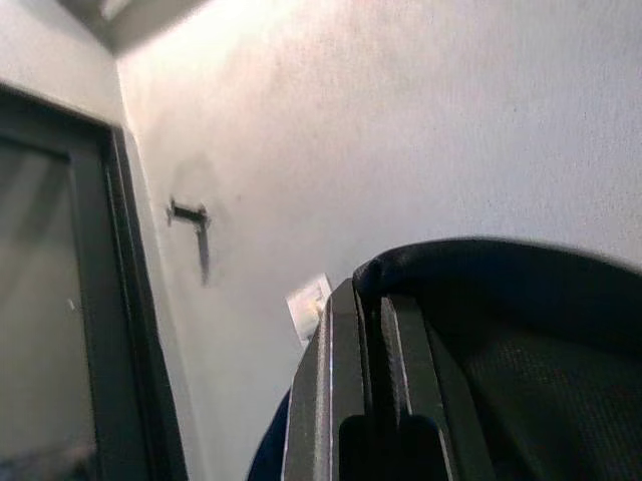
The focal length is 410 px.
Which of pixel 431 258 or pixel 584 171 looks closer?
pixel 431 258

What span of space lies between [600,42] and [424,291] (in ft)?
2.032

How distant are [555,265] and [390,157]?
60.7cm

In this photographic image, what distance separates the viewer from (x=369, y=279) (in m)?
0.092

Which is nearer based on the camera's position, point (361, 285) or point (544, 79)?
point (361, 285)

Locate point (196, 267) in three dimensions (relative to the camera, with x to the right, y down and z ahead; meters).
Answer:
(-0.281, 0.070, 0.903)

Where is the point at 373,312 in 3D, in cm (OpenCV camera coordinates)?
(1.1, 1.7, 9.0)

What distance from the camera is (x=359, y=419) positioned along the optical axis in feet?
0.209

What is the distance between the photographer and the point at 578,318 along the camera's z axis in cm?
9.1

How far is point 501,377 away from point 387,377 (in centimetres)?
3.1

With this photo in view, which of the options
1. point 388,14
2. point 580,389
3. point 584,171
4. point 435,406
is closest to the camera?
point 435,406

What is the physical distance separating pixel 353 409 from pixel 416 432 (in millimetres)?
10

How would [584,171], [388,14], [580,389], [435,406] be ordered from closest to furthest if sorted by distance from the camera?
1. [435,406]
2. [580,389]
3. [584,171]
4. [388,14]

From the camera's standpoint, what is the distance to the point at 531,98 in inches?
22.55

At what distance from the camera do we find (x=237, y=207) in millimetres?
850

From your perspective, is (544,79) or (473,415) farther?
(544,79)

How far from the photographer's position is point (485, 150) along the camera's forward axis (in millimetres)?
599

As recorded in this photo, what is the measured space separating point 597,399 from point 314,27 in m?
0.842

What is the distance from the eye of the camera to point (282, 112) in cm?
81.5

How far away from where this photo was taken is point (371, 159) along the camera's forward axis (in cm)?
70.0

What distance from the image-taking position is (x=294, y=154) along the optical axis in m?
0.787

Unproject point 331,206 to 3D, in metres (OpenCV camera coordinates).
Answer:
(0.017, -0.052, 0.730)

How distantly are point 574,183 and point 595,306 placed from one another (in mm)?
524
